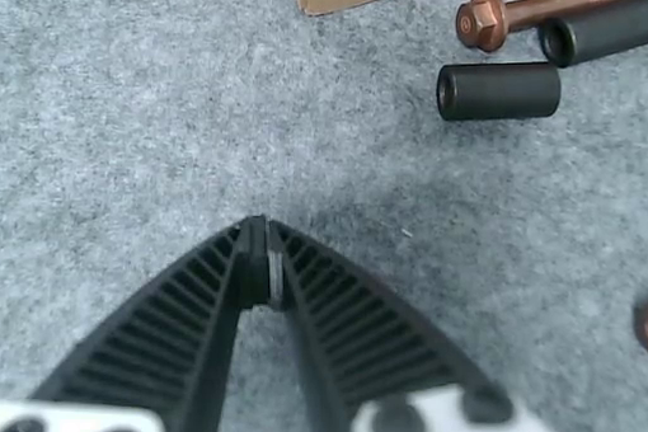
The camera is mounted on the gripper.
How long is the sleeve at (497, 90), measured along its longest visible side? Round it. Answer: 4 cm
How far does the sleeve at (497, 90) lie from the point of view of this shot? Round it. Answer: 18 cm
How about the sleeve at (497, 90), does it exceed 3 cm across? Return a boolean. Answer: false
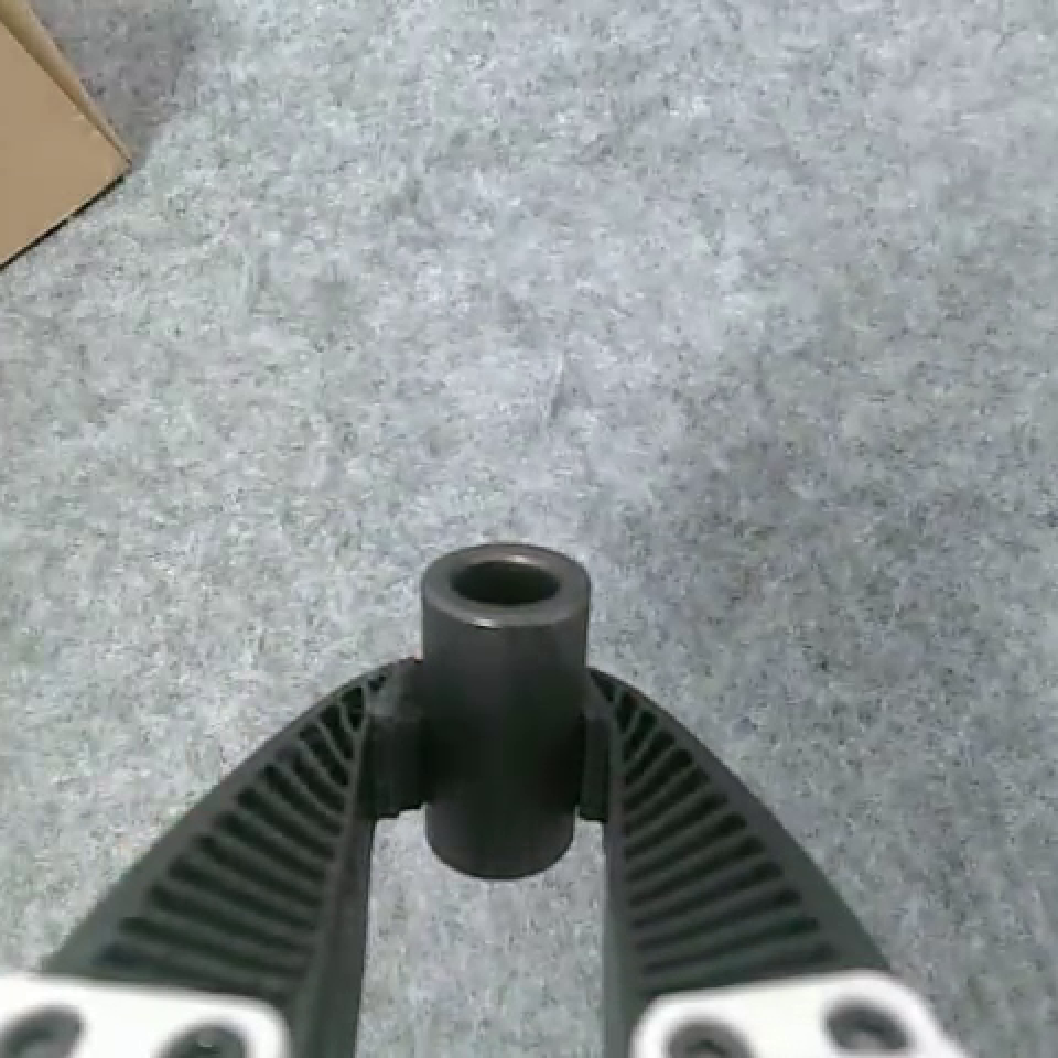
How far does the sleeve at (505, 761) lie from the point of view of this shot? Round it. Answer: 12 cm
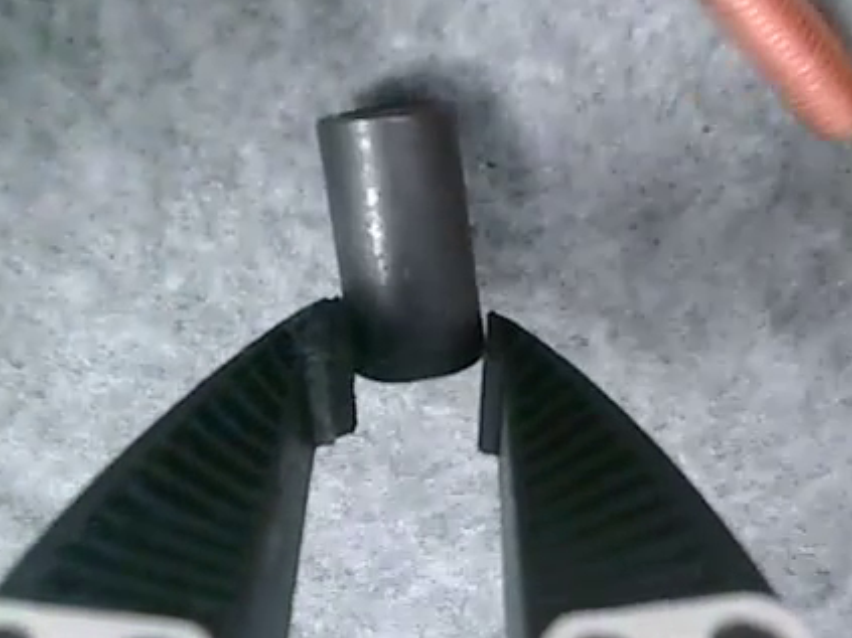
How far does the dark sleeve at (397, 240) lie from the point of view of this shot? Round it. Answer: 11 cm
